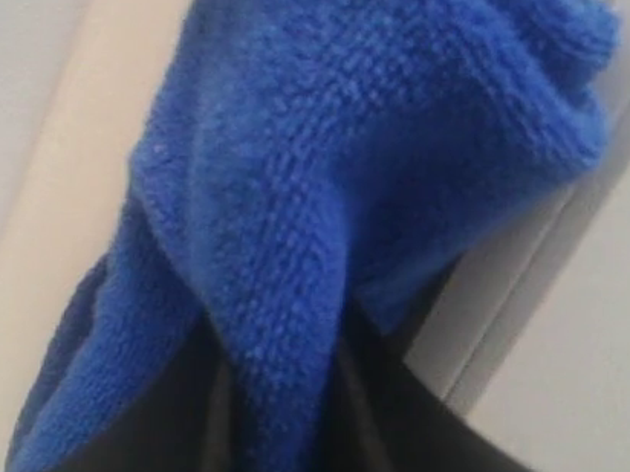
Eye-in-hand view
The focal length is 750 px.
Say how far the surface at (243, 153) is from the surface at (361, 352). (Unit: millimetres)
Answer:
About 31 millimetres apart.
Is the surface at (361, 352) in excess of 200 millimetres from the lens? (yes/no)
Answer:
No
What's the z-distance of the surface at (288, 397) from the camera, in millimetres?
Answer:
Somewhere near 98 millimetres.
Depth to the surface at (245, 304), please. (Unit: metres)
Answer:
Looks like 0.097 metres.
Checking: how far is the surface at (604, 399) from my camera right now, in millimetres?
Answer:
Roughly 123 millimetres from the viewpoint.
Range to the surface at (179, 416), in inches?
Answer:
Roughly 3.3 inches from the viewpoint.
